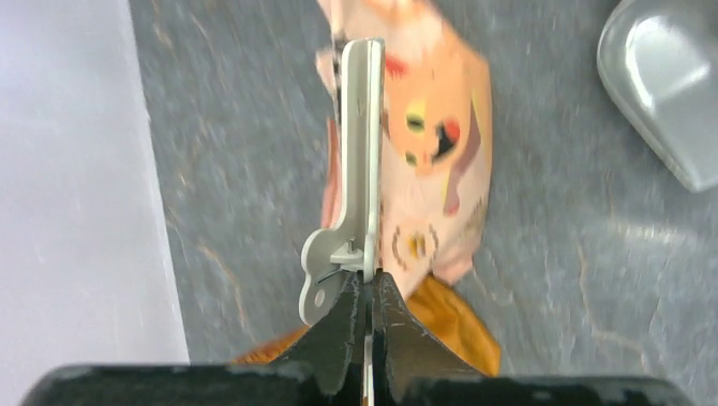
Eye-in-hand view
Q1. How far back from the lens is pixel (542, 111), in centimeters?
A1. 38.2

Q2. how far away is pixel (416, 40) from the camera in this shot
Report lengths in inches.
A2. 12.7

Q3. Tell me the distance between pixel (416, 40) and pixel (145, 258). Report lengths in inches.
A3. 19.3

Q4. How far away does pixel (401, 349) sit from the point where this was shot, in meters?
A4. 0.084

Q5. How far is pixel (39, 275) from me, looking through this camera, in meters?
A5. 0.523

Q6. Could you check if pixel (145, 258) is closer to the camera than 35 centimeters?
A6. No.

